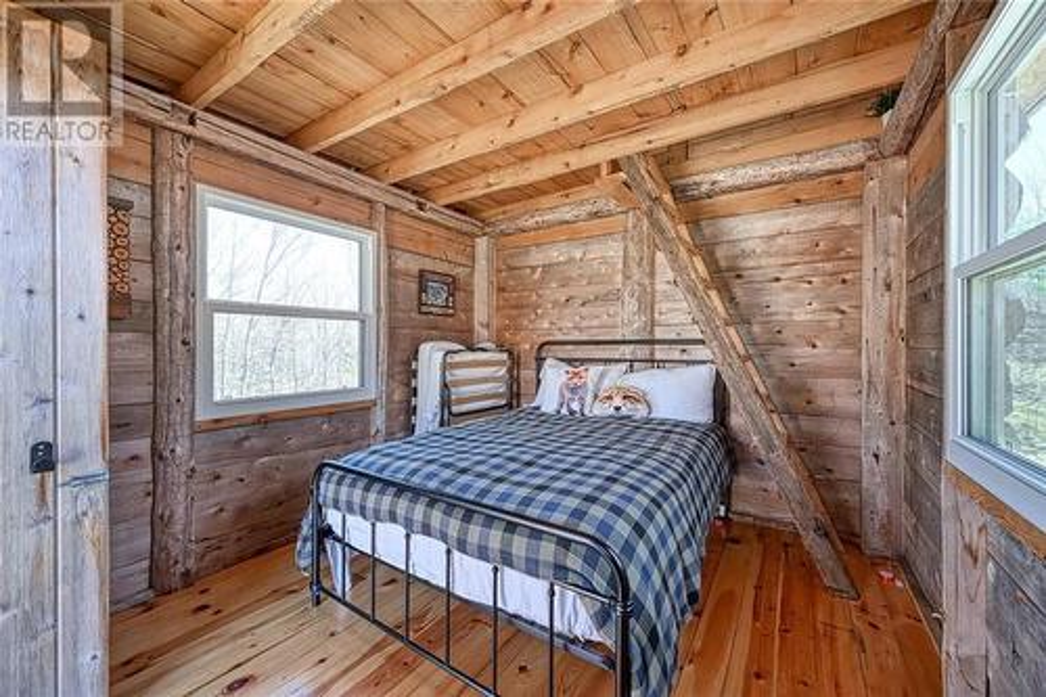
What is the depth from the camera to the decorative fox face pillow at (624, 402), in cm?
279.7
